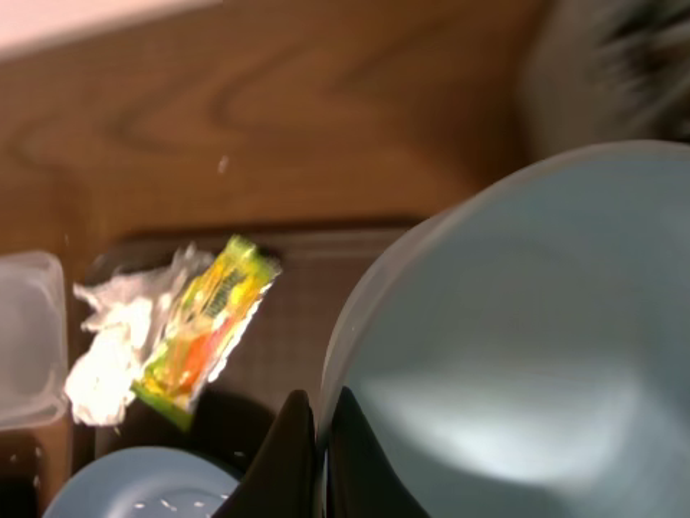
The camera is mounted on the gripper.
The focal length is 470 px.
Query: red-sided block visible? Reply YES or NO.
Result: NO
